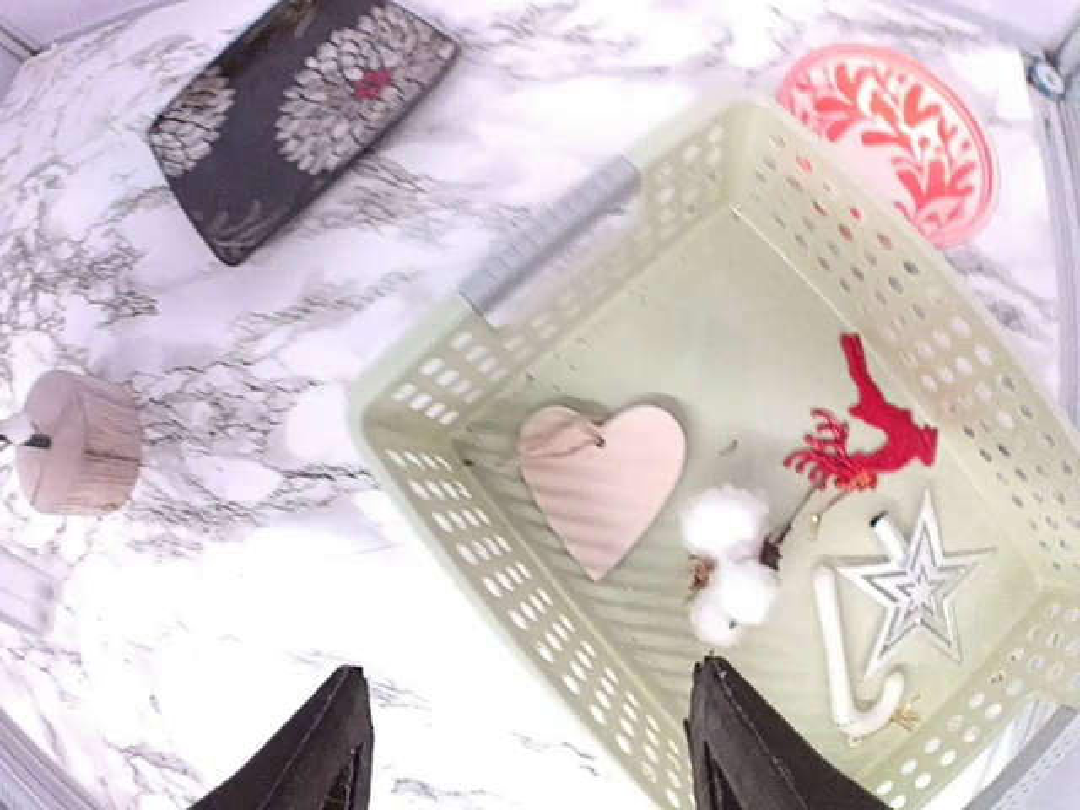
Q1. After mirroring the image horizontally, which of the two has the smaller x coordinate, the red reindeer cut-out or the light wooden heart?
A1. The red reindeer cut-out.

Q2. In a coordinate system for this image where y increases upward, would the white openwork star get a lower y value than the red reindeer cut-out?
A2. Yes.

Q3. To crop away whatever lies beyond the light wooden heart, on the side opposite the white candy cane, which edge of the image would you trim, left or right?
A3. Left.

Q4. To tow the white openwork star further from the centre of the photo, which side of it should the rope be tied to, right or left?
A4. Right.

